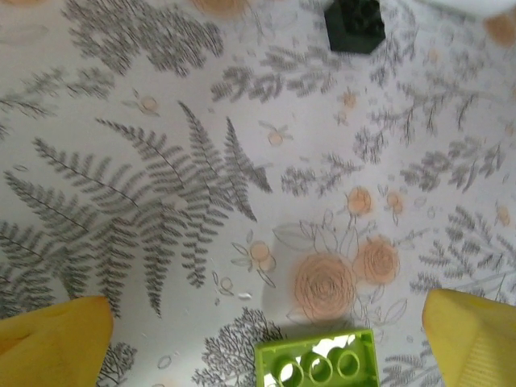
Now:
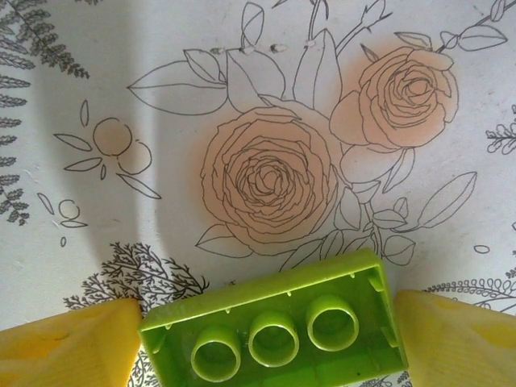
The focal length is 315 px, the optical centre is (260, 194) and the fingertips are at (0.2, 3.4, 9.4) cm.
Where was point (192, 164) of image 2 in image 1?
[292, 272]
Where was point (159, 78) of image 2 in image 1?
[286, 229]
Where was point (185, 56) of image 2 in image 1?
[299, 223]
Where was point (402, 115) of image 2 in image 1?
[380, 269]
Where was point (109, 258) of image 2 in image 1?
[239, 316]
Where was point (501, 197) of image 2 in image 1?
[415, 314]
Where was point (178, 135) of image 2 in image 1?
[289, 257]
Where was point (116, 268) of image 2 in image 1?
[241, 323]
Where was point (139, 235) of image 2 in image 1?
[259, 305]
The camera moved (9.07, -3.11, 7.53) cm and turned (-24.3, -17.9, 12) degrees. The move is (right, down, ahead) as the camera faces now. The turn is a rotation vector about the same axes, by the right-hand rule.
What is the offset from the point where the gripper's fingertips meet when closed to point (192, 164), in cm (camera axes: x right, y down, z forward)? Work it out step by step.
In image 1: (292, 272)
Lens distortion: small
Corrected for the turn = (292, 272) rotated by (24.3, 17.9, -12) degrees = (401, 117)
Disparity in x = 401 - 192 = 209 px
Pixels from centre = 401 - 260 = 141 px
Depth = (focal length * move right - pixels from centre * move ahead) / disparity = (315 * 9.07 - 141 * 7.53) / 209 = (2857.05 - 1061.73) / 209 = 1795.32 / 209 = 8.6 cm
Right of the camera = (x - centre x) * depth / focal length = (192 - 260) * 8.6 / 315 = -1.9 cm
Down from the camera = (y - centre y) * depth / focal length = (164 - 194) * 8.6 / 315 = -0.8 cm
Offset = (right, down, depth) - fingertips = (-1.9, -0.8, 8.6) - (0.2, 3.4, 9.4) = (-2.1, -4.2, -0.8) cm
Between the fingers? no
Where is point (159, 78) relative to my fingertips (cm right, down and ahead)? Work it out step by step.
In image 1: (286, 229)
Lens distortion: small
Corrected for the turn = (286, 229) rotated by (24.3, 17.9, -12) degrees = (389, 70)
Disparity in x = 389 - 159 = 230 px
Pixels from centre = 389 - 260 = 129 px
Depth = (focal length * move right - pixels from centre * move ahead) / disparity = (315 * 9.07 - 129 * 7.53) / 230 = (2857.05 - 971.37) / 230 = 1885.68 / 230 = 8.2 cm
Right of the camera = (x - centre x) * depth / focal length = (159 - 260) * 8.2 / 315 = -2.6 cm
Down from the camera = (y - centre y) * depth / focal length = (78 - 194) * 8.2 / 315 = -3.0 cm
Offset = (right, down, depth) - fingertips = (-2.6, -3.0, 8.2) - (0.2, 3.4, 9.4) = (-2.8, -6.4, -1.2) cm
Between the fingers? no
